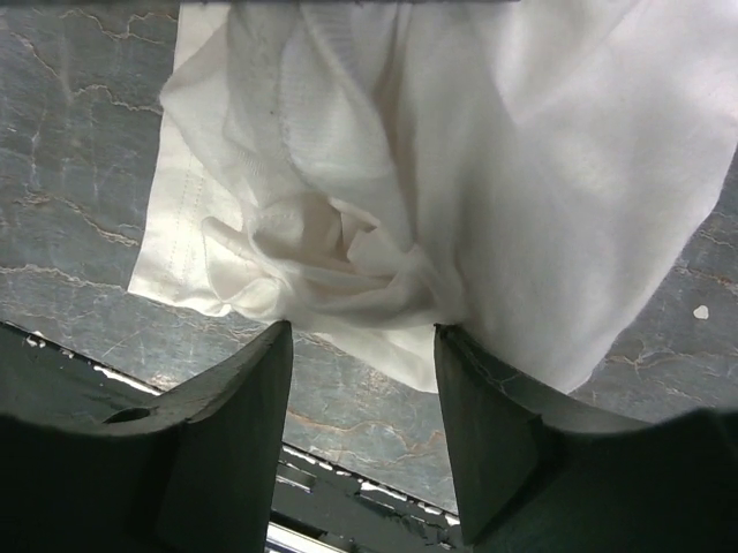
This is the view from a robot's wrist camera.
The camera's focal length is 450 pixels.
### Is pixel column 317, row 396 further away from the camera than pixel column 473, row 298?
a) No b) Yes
b

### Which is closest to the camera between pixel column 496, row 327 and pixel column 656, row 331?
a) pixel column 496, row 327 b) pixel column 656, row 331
a

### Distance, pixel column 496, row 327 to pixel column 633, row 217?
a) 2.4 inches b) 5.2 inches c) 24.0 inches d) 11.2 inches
a

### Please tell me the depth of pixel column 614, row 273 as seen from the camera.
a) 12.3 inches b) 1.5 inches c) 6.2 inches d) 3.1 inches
c

